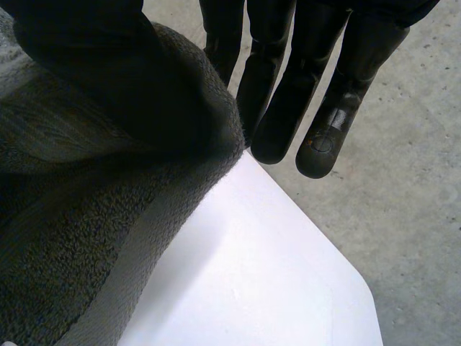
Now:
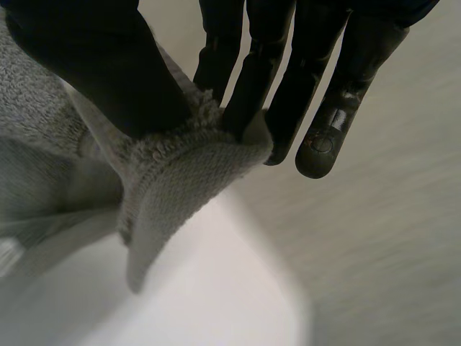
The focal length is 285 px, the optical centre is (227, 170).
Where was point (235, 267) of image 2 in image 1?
[303, 245]
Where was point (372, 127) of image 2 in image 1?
[428, 84]
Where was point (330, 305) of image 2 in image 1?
[397, 277]
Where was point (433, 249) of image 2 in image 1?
out of view
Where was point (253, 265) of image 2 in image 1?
[316, 243]
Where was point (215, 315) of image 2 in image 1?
[302, 293]
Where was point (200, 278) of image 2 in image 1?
[279, 258]
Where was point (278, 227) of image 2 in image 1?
[333, 203]
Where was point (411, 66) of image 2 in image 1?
out of view
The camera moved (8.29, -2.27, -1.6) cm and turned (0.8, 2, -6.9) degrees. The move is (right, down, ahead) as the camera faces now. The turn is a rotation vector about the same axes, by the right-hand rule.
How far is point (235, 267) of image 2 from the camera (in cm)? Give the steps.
Match in image 1: (303, 245)
Lens distortion: small
Without the rotation = (303, 245) rotated by (-0.8, -2, 6.9) degrees = (283, 257)
Shift in x = 283 − 235 = 48 px
Pixels from centre = 283 − 227 = 56 px
Depth = (focal length × move right − pixels from centre × move ahead) ÷ shift = (285 × 8.29 − 56 × (-1.6)) ÷ 48 = (2362.65 − (-89.6)) ÷ 48 = 2452.25 ÷ 48 = 51.1 cm
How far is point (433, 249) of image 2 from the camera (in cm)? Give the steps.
Match in image 1: out of view, so can't triangulate
Depth ≈ 52.7 cm
